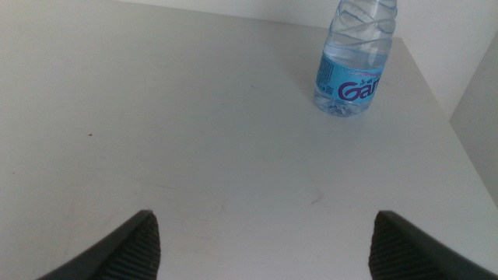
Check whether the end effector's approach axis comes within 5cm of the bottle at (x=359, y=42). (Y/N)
N.
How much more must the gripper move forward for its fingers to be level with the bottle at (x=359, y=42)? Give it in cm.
25.8
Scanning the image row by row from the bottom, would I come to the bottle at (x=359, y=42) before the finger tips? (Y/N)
N.
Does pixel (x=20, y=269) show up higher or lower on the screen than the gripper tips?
Lower.
